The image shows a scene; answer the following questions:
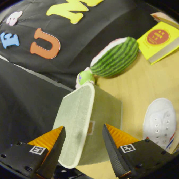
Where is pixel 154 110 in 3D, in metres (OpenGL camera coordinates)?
(0.200, -0.070, -0.197)

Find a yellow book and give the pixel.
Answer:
(160, 41)

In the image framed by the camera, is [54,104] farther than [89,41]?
Yes

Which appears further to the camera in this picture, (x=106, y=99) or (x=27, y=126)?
(x=27, y=126)

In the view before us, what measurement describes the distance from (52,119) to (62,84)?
49.7 cm

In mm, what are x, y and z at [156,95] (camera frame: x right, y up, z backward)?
(220, -22, -215)

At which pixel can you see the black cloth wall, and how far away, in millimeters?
[16,106], 642 millimeters

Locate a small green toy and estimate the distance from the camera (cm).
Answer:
(85, 77), 48.6 cm

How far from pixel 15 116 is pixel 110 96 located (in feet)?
3.123

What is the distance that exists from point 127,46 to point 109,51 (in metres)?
0.092

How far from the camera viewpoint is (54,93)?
925 millimetres

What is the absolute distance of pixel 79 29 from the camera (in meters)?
0.445

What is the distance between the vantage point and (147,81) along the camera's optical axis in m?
0.270

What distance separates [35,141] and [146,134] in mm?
267

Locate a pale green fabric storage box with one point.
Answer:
(108, 108)

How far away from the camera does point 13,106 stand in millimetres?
618

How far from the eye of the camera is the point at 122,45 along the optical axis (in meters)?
0.306

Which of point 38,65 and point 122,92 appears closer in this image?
point 122,92

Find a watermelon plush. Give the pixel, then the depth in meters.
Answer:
[116, 57], 0.324 meters

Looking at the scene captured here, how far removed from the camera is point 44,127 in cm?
74.9

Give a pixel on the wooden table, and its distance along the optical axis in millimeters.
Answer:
[150,81], 259 millimeters

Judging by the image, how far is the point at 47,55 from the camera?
0.652m

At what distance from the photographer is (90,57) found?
0.643 metres
